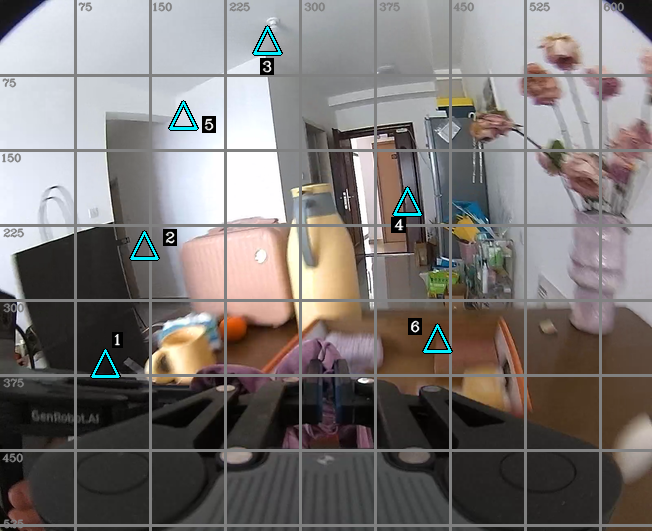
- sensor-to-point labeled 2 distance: 3.7 m
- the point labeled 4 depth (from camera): 4.5 m
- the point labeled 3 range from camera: 2.1 m
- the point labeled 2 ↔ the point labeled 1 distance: 3.9 m
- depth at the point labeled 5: 2.9 m
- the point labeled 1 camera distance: 0.5 m
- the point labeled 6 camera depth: 0.5 m
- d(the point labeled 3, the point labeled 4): 3.2 m
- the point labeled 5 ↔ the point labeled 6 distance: 3.8 m
